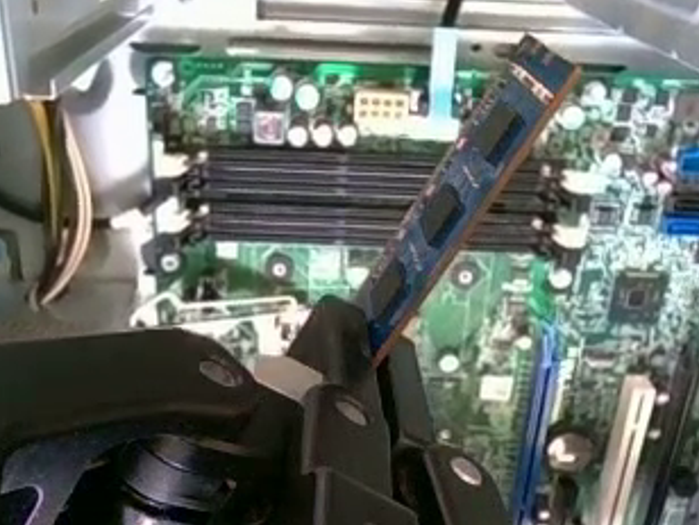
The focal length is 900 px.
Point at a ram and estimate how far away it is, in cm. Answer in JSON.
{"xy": [475, 180], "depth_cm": 14.0}
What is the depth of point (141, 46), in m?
0.326
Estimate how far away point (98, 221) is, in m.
0.351
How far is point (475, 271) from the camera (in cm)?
36.1
